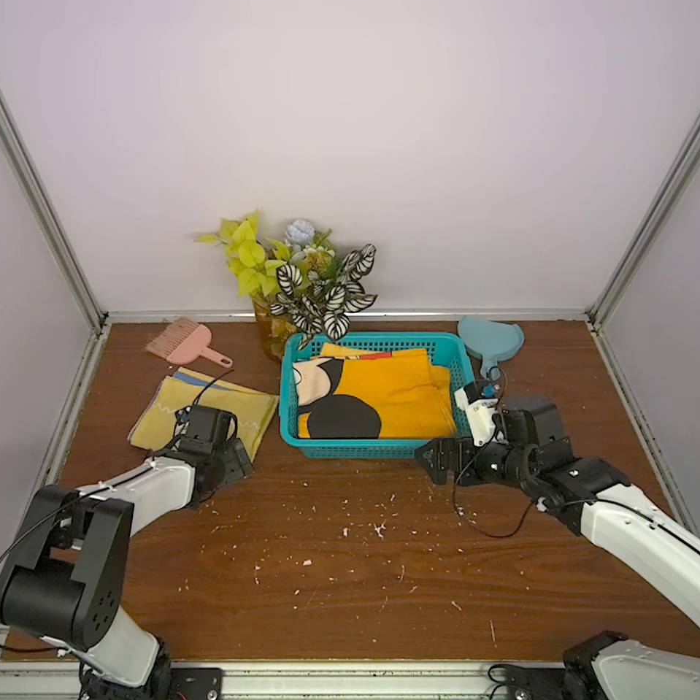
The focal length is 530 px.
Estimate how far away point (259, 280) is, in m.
0.93
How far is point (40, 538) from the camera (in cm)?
47.5
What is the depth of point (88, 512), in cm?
51.2
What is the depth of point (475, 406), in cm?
75.7
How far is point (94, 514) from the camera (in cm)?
51.0
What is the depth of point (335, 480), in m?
0.97
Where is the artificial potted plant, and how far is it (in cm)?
(307, 284), 92.8 cm
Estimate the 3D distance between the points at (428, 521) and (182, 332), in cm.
66.9
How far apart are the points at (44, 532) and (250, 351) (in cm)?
72.6
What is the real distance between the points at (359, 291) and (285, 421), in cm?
27.6
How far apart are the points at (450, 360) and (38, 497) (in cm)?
78.3
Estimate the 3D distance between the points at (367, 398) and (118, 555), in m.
0.61
